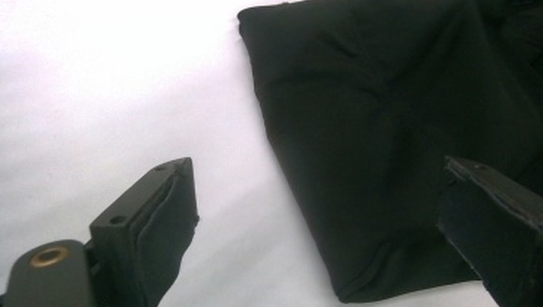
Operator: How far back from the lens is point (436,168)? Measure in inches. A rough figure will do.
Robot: That's 7 in.
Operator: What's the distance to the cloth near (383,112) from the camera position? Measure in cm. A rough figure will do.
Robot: Maybe 19 cm.
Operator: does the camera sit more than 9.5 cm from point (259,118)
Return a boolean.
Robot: true
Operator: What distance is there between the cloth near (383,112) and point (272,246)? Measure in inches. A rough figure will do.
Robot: It's about 4 in.
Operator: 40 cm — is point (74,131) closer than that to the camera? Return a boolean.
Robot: true
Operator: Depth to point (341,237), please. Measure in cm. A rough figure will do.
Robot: It's about 14 cm away.
